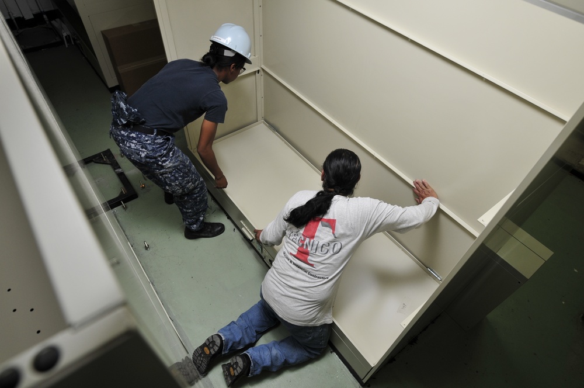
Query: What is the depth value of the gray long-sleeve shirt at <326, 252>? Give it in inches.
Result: Around 70.1 in
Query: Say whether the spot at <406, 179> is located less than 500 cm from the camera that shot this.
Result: Yep
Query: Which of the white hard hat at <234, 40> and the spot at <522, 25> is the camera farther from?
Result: The white hard hat at <234, 40>
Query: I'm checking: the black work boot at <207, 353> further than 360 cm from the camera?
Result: Nope
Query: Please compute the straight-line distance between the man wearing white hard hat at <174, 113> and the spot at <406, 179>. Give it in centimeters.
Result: Around 133.8 cm
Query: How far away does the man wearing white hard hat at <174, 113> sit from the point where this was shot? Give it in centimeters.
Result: Around 218.3 cm
